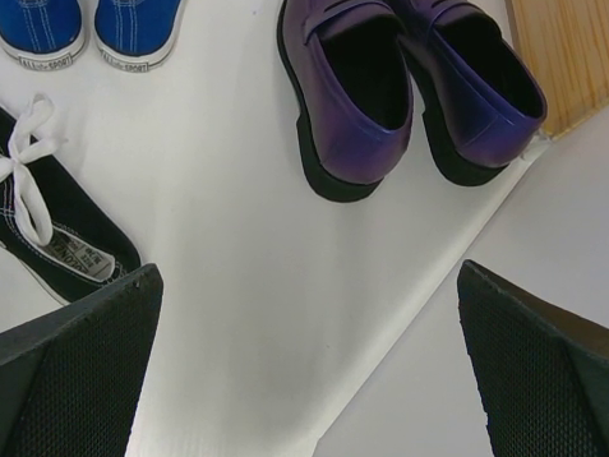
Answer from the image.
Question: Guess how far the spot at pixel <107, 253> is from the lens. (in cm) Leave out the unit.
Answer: 34.7

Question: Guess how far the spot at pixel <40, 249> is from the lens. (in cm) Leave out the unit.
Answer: 32.5

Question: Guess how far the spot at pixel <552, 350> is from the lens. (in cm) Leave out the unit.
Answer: 9.1

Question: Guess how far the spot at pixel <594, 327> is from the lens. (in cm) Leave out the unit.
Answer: 9.4

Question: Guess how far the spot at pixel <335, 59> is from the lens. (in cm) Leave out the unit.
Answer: 41.6

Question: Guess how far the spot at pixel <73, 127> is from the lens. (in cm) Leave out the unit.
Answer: 41.1

